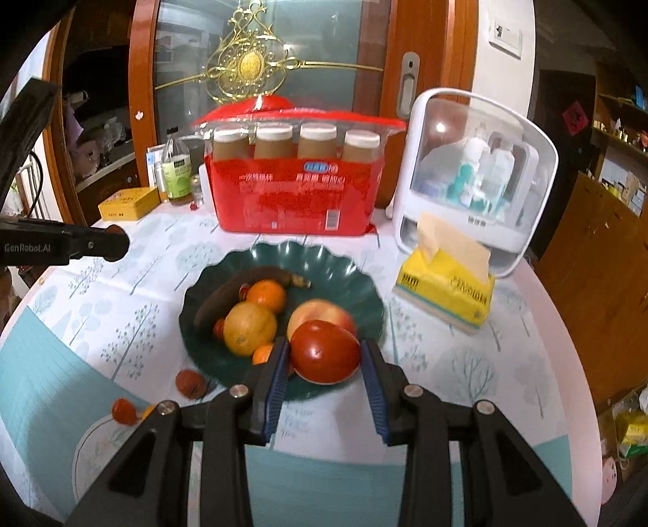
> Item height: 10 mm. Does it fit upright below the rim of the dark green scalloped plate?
Yes.
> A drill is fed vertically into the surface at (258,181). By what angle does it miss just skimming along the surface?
5°.
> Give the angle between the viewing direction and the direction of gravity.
52°.
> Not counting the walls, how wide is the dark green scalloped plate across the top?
229 mm.
